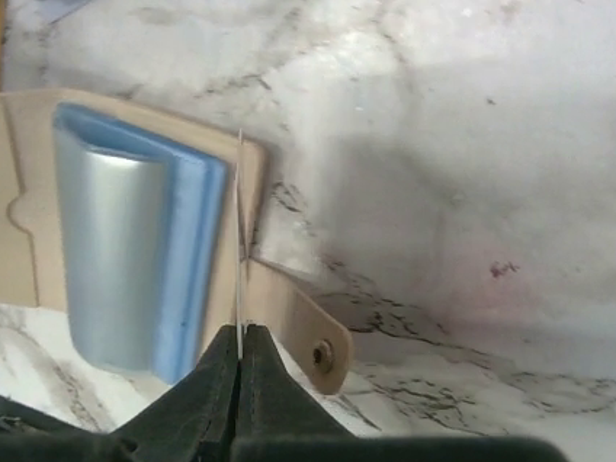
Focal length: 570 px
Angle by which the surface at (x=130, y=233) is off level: 38 deg
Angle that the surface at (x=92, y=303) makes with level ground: 10 deg
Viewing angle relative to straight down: 31 deg
